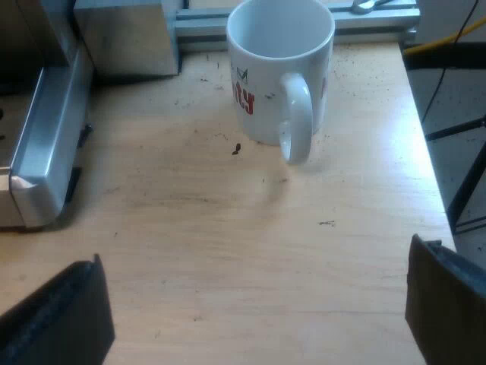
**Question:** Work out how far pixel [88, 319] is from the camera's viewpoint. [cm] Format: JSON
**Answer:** {"value_cm": 9.3}

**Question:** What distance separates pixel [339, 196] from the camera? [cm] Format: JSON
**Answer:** {"value_cm": 38.0}

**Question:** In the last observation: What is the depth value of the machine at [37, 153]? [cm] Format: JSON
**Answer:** {"value_cm": 35.3}

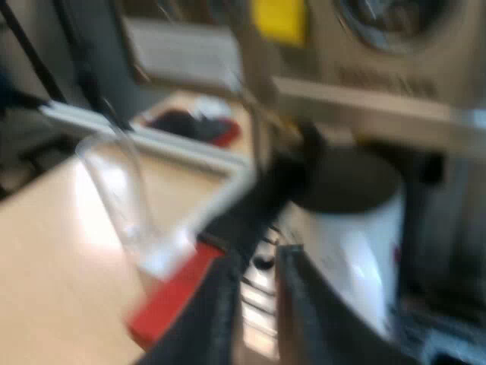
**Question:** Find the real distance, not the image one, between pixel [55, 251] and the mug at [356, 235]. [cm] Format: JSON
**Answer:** {"value_cm": 37.3}

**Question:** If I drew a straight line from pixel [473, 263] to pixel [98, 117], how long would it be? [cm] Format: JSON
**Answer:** {"value_cm": 56.2}

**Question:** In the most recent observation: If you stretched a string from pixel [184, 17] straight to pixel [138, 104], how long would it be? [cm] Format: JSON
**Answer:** {"value_cm": 150.1}

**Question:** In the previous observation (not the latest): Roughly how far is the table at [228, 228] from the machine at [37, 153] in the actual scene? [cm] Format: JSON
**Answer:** {"value_cm": 15.5}

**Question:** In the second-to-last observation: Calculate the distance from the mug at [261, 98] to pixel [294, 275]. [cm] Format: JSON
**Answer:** {"value_cm": 13.9}

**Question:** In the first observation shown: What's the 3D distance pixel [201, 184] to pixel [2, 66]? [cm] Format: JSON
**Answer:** {"value_cm": 19.9}

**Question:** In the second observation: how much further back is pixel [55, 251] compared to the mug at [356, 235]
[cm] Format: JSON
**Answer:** {"value_cm": 25.0}

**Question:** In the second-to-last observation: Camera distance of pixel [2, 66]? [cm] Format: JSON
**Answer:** {"value_cm": 39.9}

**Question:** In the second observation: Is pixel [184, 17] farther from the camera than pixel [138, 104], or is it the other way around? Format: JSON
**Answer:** {"value": "pixel [138, 104]"}

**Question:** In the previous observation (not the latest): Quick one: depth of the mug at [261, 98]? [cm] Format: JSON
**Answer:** {"value_cm": 36.7}

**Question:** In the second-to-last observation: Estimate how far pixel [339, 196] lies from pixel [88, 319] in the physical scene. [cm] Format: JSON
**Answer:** {"value_cm": 30.6}

